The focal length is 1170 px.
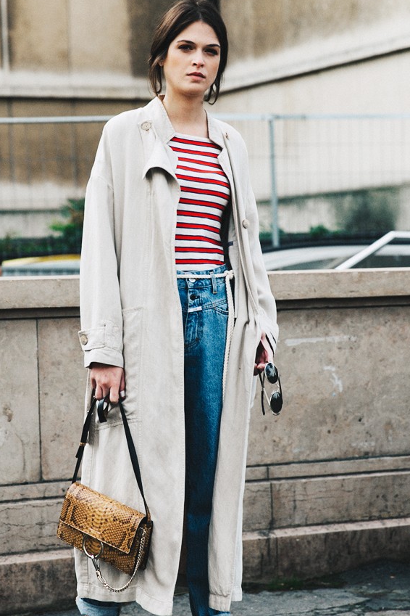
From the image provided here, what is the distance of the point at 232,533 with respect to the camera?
12.1 ft

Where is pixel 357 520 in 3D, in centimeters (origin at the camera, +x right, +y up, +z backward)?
(70, -98, -541)

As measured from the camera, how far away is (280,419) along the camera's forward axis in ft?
17.3

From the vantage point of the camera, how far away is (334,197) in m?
12.0

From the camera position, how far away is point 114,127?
369 centimetres

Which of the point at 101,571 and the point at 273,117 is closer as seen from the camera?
the point at 101,571

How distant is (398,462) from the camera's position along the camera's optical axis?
548cm

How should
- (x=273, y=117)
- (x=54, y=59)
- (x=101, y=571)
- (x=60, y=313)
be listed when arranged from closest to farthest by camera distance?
(x=101, y=571) < (x=60, y=313) < (x=273, y=117) < (x=54, y=59)

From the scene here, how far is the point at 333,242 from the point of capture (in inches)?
312

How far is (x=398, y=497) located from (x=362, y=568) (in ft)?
1.24

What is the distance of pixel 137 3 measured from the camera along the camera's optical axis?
18.0 m

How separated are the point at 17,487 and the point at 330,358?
1.54m

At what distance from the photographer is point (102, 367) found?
356 centimetres

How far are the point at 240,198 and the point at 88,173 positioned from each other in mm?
10074

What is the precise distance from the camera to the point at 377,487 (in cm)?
543

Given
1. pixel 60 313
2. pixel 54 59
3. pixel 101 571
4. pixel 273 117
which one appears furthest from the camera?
pixel 54 59

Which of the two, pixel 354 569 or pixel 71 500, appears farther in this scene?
pixel 354 569

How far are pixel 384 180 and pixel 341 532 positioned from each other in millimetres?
7430

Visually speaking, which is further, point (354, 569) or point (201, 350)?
point (354, 569)

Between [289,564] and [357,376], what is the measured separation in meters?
0.91

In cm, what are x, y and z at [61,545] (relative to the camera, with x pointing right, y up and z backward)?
(-60, -100, -492)

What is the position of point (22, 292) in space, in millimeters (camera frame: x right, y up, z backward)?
(-759, 63, -4853)

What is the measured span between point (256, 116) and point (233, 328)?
21.2 feet
